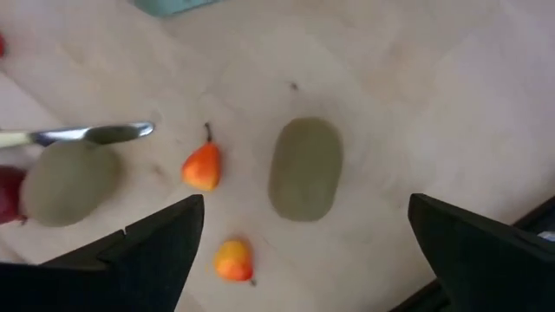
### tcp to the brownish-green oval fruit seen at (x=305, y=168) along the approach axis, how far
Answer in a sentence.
In the gripper's forward direction, the gap from the tips to the brownish-green oval fruit seen at (x=305, y=168) measures 6.3 cm.

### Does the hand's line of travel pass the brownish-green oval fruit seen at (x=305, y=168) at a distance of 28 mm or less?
Yes.

